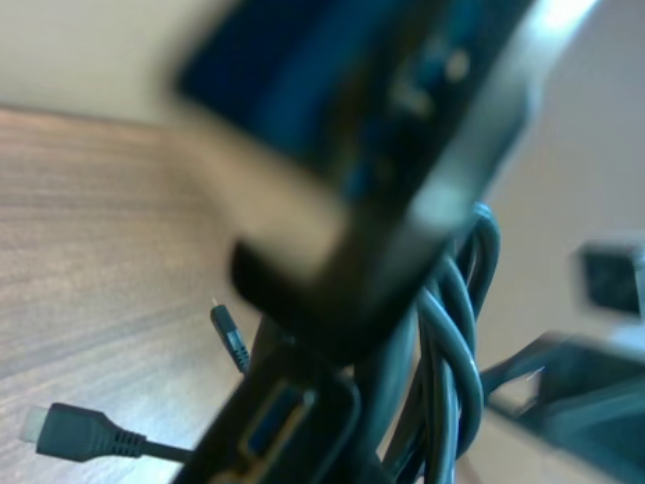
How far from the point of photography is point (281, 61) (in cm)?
7.2

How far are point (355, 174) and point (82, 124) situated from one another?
0.470 meters

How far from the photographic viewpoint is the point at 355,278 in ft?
0.253

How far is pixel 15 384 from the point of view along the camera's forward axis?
0.961 ft

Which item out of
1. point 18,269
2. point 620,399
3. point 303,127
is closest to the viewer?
point 303,127

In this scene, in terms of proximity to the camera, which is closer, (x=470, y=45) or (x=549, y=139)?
(x=470, y=45)

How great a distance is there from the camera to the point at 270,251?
0.079 meters

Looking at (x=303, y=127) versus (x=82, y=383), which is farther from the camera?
(x=82, y=383)

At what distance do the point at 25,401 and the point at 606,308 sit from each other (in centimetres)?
37.3

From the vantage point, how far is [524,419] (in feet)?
0.718

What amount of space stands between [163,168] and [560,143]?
2.041ft

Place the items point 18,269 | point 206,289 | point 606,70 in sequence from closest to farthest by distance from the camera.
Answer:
point 18,269
point 206,289
point 606,70

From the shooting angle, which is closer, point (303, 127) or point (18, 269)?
point (303, 127)

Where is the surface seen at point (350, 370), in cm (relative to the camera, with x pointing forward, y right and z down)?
(8.0, 0.5, 2.3)

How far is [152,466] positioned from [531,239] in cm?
68.0

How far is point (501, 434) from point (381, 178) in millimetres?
911

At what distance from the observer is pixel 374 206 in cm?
7.4

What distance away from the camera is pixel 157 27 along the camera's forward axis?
1.320 feet

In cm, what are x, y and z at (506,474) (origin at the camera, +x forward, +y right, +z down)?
(84.6, 33.9, 43.0)

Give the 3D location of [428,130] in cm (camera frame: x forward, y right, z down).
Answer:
(7.3, 1.7, -1.8)

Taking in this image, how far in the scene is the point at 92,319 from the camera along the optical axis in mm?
363

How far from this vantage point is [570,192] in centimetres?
75.6
